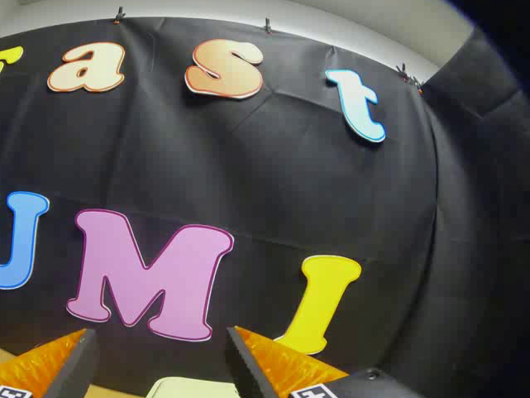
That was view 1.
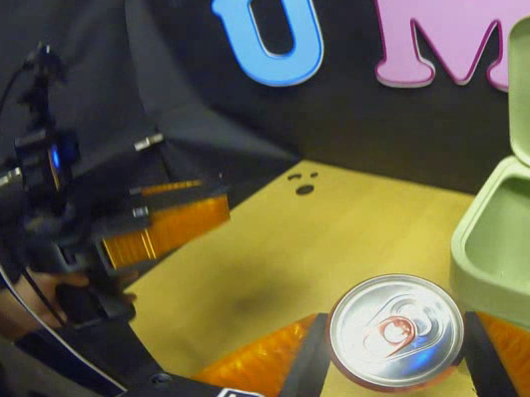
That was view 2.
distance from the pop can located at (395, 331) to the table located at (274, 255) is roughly 58.6 cm
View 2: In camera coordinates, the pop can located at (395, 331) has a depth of 11.0 cm.
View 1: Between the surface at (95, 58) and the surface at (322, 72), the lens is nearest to the surface at (95, 58).
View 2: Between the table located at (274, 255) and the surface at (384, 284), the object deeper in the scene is the table located at (274, 255).
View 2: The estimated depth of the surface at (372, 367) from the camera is 10.5 cm.
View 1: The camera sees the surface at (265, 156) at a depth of 58.5 cm.
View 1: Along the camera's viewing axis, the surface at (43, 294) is 42.6 cm out.
